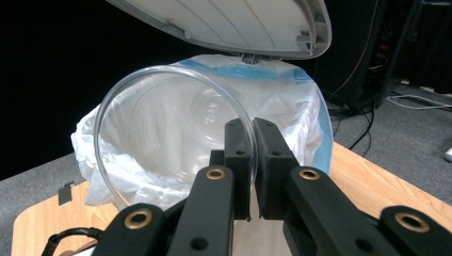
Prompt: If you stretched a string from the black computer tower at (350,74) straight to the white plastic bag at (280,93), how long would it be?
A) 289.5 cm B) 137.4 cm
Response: B

